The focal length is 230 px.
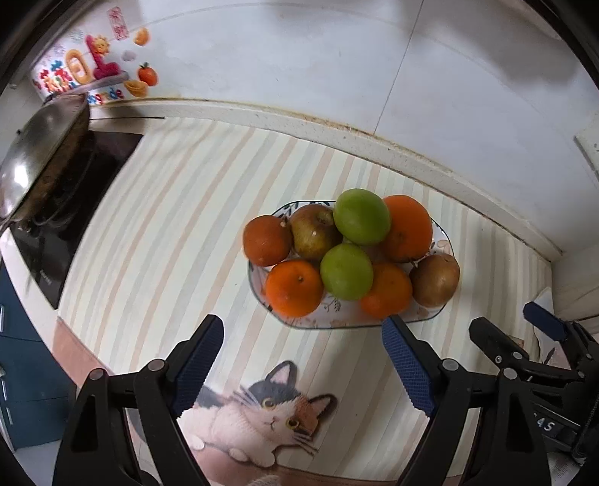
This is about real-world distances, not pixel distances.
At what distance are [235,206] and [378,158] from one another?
23.7 centimetres

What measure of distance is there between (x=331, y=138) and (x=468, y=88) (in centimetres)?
22.9

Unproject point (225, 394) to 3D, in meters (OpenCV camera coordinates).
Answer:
(-0.092, 0.185, 0.232)

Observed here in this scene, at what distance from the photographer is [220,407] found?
225mm

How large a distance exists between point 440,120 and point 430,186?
5.25 inches

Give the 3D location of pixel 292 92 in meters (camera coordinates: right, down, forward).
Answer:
(-0.010, -0.227, 0.298)

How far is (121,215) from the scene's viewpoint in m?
0.311

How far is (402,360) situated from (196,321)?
0.835 ft

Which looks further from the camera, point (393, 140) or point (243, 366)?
point (393, 140)

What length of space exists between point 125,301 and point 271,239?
24.6 cm

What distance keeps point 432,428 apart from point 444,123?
34.0 cm

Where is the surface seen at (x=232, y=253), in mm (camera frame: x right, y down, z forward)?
(-88, 13, 297)

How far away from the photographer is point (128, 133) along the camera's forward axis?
380 mm

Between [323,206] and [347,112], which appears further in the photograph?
[347,112]

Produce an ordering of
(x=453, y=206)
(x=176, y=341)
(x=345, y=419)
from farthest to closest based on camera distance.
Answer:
(x=453, y=206), (x=176, y=341), (x=345, y=419)

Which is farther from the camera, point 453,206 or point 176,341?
point 453,206

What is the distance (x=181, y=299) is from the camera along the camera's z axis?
0.892 feet

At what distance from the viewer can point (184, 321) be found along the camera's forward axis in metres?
0.262

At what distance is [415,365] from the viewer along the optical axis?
7.4cm

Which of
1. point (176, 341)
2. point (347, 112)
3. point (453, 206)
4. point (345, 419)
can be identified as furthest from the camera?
point (453, 206)

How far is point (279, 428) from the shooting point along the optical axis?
21.9 cm

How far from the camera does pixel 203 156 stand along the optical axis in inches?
13.90

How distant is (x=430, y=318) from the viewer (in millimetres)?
248
